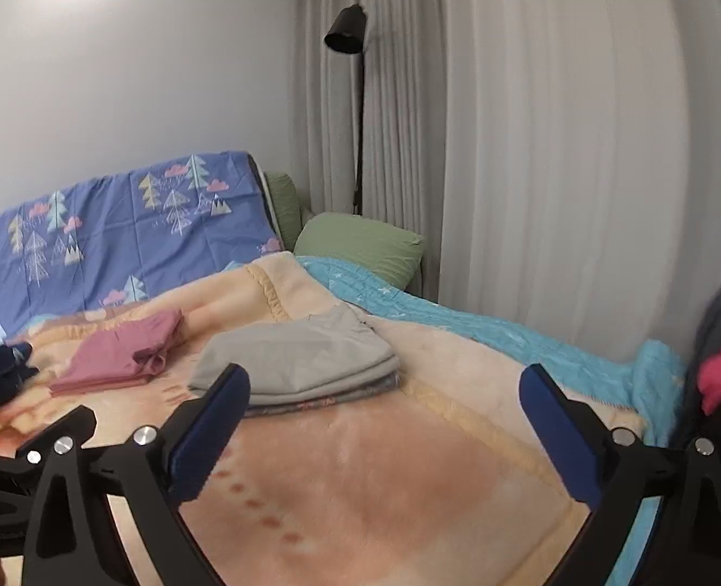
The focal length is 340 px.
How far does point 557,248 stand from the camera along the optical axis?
2.284 feet

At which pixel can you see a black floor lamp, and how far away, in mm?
(346,31), 734 mm

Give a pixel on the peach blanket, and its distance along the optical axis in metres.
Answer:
(383,497), 0.225 metres

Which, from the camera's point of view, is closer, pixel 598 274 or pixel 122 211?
pixel 598 274

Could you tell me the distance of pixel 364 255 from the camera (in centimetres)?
91.5

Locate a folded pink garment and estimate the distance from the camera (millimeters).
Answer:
(122, 355), 431 millimeters

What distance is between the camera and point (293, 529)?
20.0 centimetres

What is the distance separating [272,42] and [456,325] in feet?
5.169

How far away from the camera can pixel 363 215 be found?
1.199 metres

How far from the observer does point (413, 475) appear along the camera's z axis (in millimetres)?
243

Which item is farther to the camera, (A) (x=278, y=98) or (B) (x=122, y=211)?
(A) (x=278, y=98)

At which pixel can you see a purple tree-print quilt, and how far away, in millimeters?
(100, 241), 854 millimeters

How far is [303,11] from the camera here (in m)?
1.126

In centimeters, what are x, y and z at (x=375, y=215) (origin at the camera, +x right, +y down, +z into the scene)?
(5.0, -26.9, 114.0)

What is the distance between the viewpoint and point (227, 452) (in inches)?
10.64

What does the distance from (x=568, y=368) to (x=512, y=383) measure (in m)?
0.132

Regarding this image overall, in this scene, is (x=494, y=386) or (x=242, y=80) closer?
(x=494, y=386)

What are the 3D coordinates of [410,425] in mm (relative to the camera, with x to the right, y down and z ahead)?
(46, 127, 299)

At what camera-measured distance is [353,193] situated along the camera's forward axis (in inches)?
48.62

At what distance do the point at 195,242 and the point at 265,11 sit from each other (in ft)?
3.948

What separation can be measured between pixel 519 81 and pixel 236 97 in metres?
1.207

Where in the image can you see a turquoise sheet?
[492, 339]
